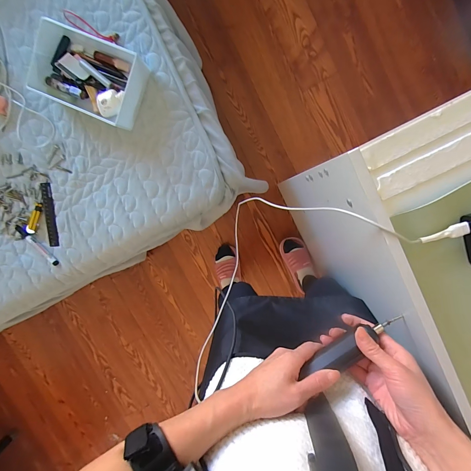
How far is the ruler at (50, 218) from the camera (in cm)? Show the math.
Opposite edges: (44, 182), (54, 247)
True span ≈ 16.1 cm
Span in pixels = √((54 - 44)² + (247 - 182)²) = 66 px
Focal length ≈ 270 px
Depth = focal length × true span / span in pixels = 270 × 16.1 / 66 = 65.9 cm
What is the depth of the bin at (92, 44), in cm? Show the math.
Opposite edges: (32, 52), (143, 95)
True span ≈ 25.4 cm
Span in pixels = √((143 - 32)² + (95 - 52)²) = 119 px
Depth = focal length × true span / span in pixels = 270 × 25.4 / 119 = 57.6 cm
